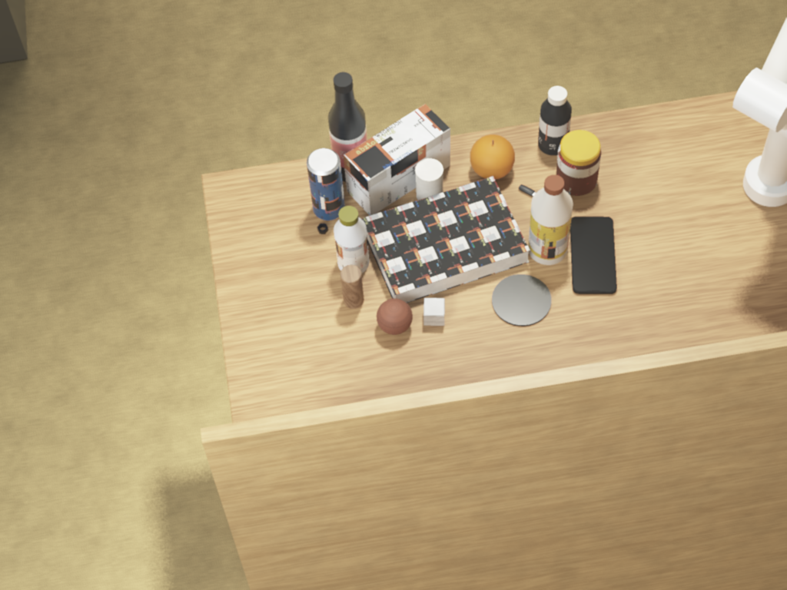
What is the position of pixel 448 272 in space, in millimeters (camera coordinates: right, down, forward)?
(86, -36, 2353)

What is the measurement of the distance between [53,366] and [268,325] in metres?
1.014

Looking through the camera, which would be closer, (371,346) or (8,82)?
(371,346)

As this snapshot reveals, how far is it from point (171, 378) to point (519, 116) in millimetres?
1032

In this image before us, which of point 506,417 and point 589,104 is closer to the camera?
point 506,417

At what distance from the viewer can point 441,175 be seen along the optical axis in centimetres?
241.1

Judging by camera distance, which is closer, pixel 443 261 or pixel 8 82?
pixel 443 261

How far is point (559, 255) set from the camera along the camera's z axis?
237.9 cm

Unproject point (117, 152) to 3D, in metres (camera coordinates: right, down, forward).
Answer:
(-0.646, -0.334, 3.507)

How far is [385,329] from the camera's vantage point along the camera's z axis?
7.573ft

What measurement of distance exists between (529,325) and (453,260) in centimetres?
15.9

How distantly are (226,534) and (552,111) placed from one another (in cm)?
113.4

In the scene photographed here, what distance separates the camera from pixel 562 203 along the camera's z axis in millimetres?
2278

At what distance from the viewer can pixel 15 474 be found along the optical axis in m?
3.080

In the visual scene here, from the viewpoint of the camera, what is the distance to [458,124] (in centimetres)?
351.6

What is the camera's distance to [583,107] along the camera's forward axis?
3.528m

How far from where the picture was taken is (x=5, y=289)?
130.64 inches
